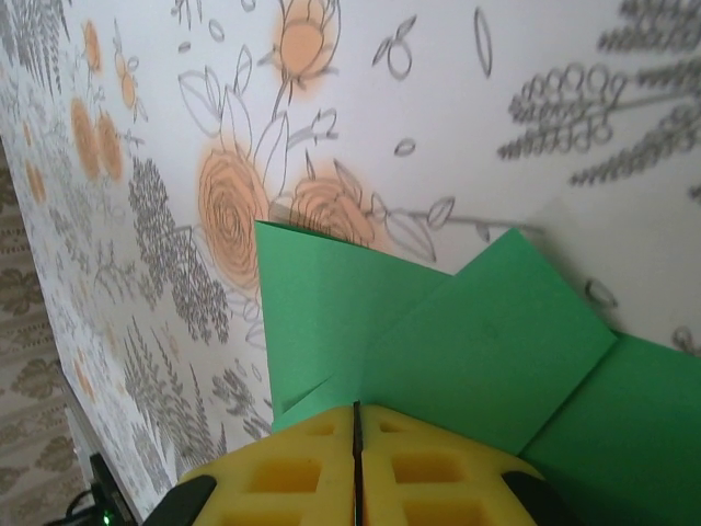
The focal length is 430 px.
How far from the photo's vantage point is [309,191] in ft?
0.298

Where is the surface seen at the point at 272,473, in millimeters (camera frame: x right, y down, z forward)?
(-13, 34, 69)

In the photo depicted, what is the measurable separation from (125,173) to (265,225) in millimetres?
112

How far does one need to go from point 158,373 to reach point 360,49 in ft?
0.650

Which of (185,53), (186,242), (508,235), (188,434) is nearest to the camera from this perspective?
(508,235)

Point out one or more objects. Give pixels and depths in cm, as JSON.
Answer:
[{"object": "folded paper", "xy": [438, 340], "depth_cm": 7.1}]

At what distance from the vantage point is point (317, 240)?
8.9cm

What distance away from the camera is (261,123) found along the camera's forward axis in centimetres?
9.8

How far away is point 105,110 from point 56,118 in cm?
10.1

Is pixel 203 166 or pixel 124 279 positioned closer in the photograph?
pixel 203 166

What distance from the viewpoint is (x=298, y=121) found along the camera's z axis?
0.290 ft

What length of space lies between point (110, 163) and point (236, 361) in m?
0.116

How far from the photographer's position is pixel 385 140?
0.073 m

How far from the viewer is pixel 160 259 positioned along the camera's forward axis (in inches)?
6.72

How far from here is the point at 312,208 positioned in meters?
0.092

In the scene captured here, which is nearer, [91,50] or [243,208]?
[243,208]

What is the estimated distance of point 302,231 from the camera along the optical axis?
0.309 ft

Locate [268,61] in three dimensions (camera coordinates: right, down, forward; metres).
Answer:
(-0.018, -0.043, 0.091)
